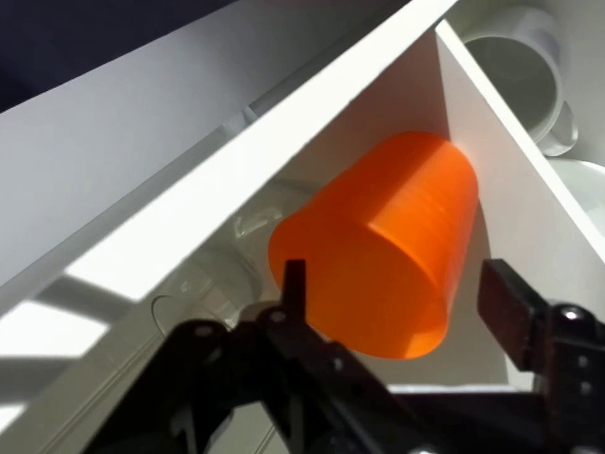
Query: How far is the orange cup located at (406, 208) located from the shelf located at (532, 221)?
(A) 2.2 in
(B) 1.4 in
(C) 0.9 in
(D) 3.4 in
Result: D
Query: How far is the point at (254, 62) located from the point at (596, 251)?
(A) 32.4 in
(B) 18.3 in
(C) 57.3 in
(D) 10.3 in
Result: B
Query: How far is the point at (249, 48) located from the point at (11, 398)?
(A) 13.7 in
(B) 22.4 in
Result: B
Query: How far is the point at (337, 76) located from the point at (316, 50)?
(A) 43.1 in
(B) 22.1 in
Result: B
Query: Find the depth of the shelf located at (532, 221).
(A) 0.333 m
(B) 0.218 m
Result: B
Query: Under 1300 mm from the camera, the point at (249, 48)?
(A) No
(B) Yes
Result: B
